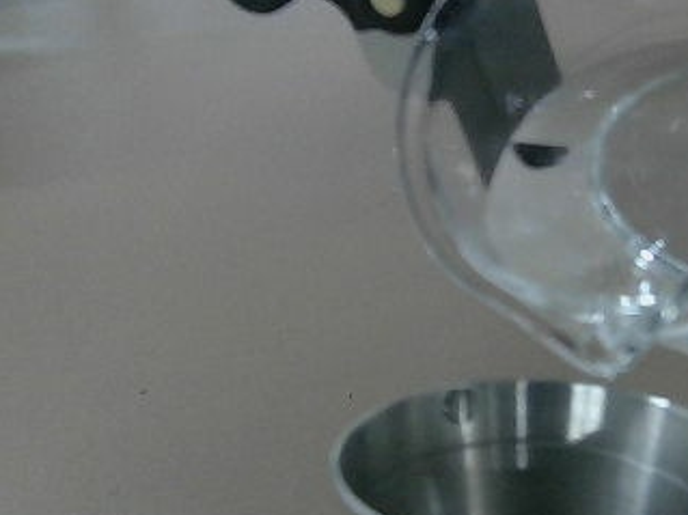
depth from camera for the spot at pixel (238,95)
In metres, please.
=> 0.67 m
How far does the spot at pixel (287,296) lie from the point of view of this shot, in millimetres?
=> 483 mm
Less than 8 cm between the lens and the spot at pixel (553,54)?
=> no
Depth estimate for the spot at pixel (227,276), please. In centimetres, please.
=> 51 cm
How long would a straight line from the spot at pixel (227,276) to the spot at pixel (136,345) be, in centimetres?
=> 6 cm
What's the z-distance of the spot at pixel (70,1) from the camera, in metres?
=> 0.88 m
